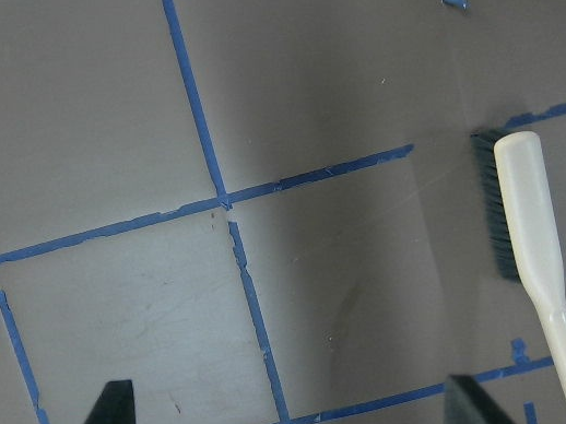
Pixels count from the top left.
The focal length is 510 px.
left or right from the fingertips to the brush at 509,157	right
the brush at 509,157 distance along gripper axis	27 centimeters
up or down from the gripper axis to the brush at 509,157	up
